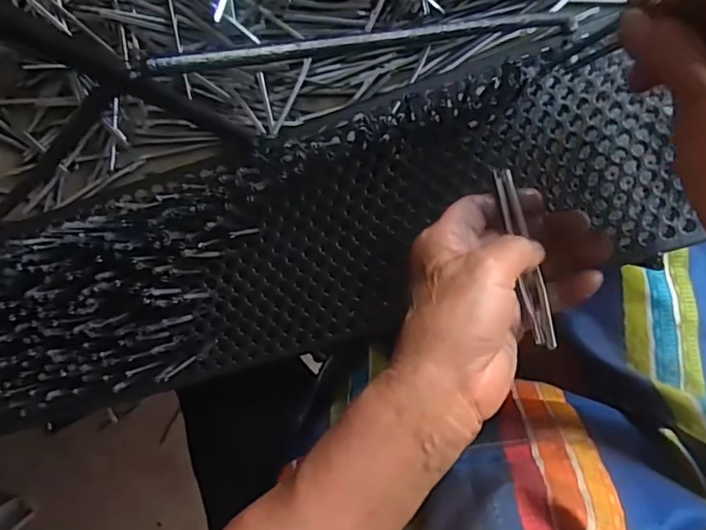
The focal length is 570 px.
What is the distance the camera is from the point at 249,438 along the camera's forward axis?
553 millimetres

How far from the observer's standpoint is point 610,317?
433 mm

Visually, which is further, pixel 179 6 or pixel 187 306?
pixel 179 6

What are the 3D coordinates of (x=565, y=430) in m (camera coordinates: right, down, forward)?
(0.130, 0.101, 0.345)

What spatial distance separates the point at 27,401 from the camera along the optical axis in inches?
15.02

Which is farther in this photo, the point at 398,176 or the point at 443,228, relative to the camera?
the point at 398,176

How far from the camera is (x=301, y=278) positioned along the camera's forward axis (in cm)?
38.1

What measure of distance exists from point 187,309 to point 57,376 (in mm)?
92

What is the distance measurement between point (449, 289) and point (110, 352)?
22.6 centimetres

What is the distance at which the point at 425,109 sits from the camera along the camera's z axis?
1.169ft

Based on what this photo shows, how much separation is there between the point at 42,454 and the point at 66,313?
0.848 metres

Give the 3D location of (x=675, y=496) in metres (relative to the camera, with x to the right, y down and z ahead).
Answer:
(0.164, 0.118, 0.288)

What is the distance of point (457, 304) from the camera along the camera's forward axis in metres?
0.259

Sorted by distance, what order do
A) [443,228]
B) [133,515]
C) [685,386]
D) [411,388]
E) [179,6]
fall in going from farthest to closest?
1. [133,515]
2. [179,6]
3. [685,386]
4. [443,228]
5. [411,388]

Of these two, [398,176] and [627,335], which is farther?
[627,335]

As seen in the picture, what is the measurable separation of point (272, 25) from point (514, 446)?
1.154 feet

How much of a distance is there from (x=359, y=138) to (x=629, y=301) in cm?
24.3

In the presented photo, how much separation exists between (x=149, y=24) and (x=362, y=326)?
29.8 cm

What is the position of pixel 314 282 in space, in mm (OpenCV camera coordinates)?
(-26, 11, 380)

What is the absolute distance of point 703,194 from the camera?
26.4cm

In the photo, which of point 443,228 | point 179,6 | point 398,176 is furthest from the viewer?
point 179,6

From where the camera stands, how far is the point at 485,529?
0.887ft

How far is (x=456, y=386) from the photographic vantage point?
25.9cm
